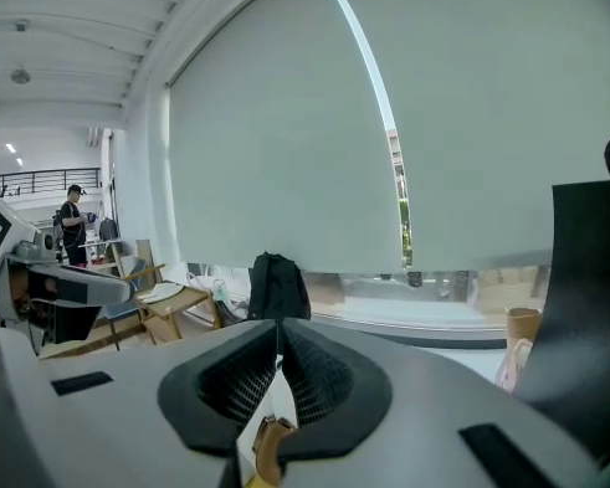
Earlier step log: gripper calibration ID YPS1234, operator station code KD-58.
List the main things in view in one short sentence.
In view are a gripper, large window blinds, a black backpack, a wooden chair and a standing person in a cap.
The backpack at x=278, y=286 is how far from the camera? [cm] No need to be exact. Tell me briefly.
It's 92 centimetres away.
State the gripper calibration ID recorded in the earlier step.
The gripper calibration ID was YPS1234.
How far does point x=404, y=122 lie from the point of view of this shot? [cm] No need to be exact. Tell me briefly.
It's 57 centimetres away.
What distance is point x=206, y=103 from the camera at? [cm] No need to be exact. Tell me briefly.
The camera is 103 centimetres from point x=206, y=103.
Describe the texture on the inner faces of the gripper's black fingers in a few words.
A grid of small raised ridges
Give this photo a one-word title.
Gripper
